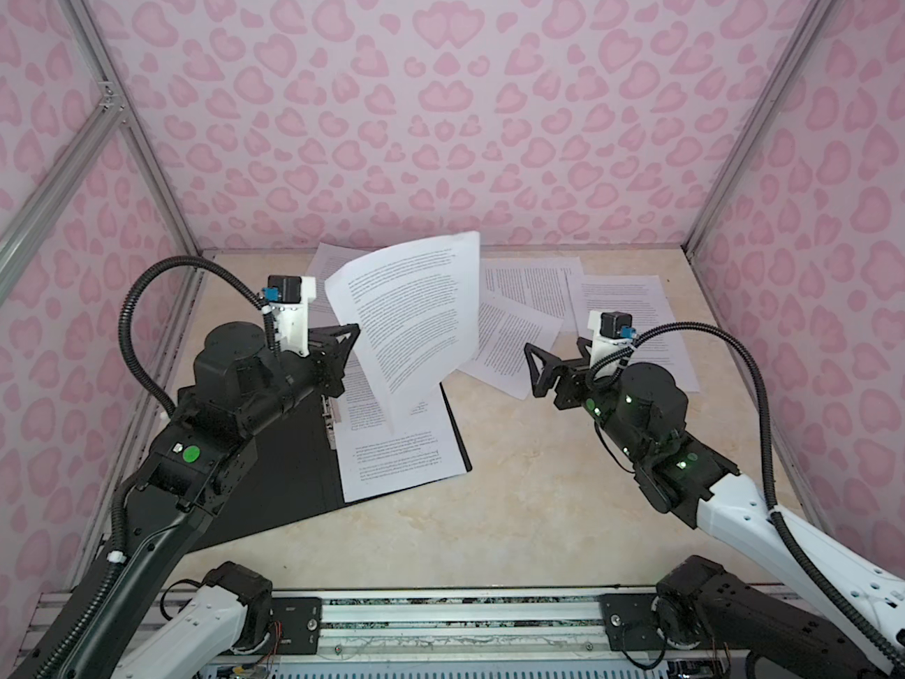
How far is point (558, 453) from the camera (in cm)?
92.1
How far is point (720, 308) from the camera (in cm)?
117.8
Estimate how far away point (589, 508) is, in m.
0.860
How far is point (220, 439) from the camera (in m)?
0.497
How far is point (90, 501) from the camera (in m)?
0.901
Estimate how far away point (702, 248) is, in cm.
124.1
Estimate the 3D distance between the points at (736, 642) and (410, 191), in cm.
91.4
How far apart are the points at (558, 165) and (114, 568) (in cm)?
100.0
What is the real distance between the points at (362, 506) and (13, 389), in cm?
54.1
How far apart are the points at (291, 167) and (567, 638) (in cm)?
96.0
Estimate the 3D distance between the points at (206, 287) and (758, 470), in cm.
114.6
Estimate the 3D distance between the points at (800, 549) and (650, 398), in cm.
17.8
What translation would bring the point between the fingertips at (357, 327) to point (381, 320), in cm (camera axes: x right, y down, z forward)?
2.9, -0.9, 2.9
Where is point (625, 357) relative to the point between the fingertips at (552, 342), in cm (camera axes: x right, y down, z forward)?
5.6, 0.6, -13.5
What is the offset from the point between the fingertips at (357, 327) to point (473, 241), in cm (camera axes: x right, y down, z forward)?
14.9, -11.1, -2.3
